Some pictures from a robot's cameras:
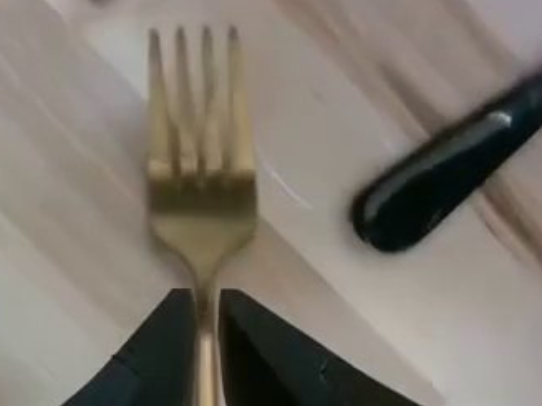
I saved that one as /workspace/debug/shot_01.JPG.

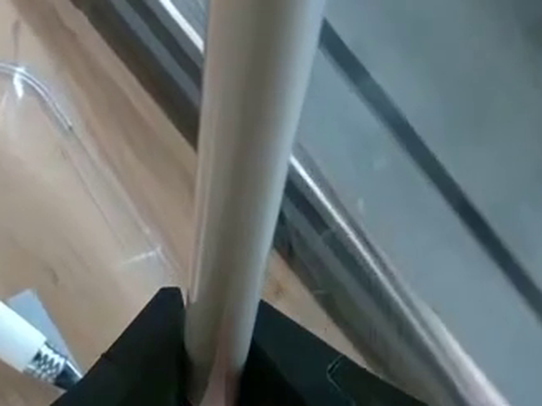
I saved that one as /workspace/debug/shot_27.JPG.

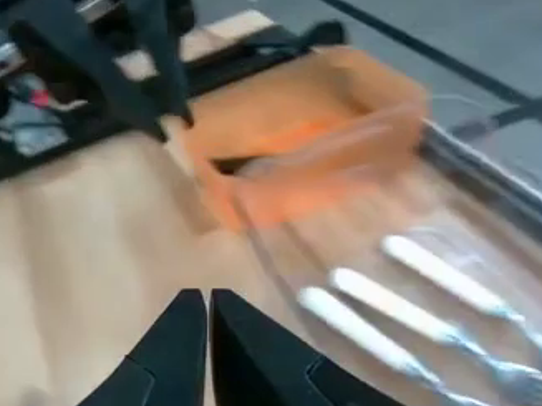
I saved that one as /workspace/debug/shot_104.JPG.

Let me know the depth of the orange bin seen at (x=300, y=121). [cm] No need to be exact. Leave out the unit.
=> 57
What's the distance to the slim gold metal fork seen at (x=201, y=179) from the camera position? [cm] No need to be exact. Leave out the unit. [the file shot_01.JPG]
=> 12
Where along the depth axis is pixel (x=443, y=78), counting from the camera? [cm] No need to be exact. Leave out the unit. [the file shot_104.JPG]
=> 220
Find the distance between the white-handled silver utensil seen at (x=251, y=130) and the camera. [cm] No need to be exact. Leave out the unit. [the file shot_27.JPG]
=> 6
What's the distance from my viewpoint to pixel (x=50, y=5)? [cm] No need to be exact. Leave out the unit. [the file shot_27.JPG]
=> 21
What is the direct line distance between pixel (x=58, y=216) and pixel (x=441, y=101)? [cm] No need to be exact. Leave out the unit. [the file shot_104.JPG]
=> 182
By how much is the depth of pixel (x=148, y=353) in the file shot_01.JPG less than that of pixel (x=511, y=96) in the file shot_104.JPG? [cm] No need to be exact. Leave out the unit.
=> 198
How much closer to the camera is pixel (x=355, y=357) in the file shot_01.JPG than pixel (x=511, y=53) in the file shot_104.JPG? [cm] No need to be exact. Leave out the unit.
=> 213
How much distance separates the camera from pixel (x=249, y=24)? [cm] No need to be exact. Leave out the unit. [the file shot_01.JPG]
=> 11
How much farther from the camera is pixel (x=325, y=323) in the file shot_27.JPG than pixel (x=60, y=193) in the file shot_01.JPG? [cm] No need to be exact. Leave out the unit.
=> 11
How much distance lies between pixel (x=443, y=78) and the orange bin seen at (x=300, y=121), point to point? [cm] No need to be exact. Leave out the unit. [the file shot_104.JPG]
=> 178
